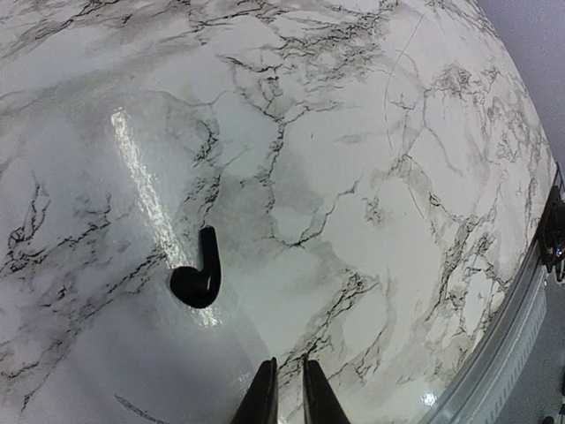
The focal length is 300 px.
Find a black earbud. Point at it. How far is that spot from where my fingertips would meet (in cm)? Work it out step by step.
Where the fingertips would meet: pixel (290, 373), depth ≈ 9.3 cm
Black earbud: pixel (195, 287), depth ≈ 11.2 cm
Ahead = object depth - fingertip depth = 11.2 - 9.3 = 1.9 cm
Right of the fingertips ≈ -3.8 cm
Down from the fingertips ≈ -2.6 cm
Distance = √(ahead² + right² + down²) = √(1.9² + (-3.8)² + (-2.6)²) = 5.0 cm
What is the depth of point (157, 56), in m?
0.12
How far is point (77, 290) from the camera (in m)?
0.09
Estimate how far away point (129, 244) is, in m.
0.10
